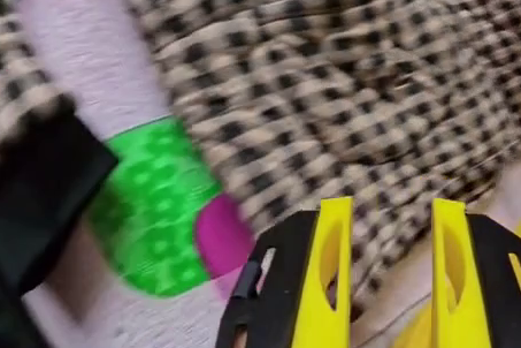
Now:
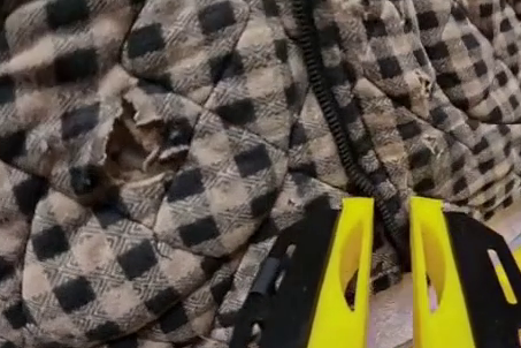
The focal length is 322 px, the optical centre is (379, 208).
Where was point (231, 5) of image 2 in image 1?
[410, 61]
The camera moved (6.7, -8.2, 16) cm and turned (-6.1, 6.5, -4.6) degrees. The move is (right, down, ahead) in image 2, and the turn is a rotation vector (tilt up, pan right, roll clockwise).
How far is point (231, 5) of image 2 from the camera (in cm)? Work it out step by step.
Match in image 1: (410, 61)
Lens distortion: too large to triangulate
Depth: about 10.4 cm
